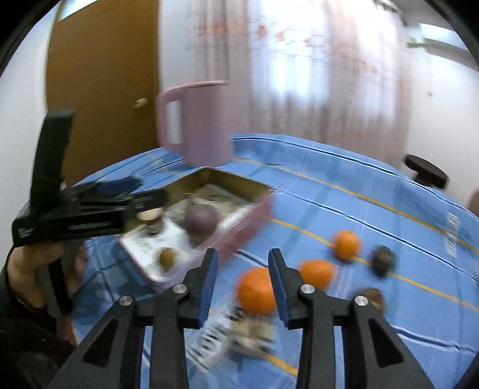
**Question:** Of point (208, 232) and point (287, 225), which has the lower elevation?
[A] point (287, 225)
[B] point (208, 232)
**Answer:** A

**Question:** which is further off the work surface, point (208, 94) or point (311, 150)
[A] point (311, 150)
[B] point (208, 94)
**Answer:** B

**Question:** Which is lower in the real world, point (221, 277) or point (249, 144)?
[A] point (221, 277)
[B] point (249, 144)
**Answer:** A

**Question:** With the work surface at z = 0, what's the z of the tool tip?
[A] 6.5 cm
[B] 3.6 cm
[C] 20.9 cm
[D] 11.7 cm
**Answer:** A

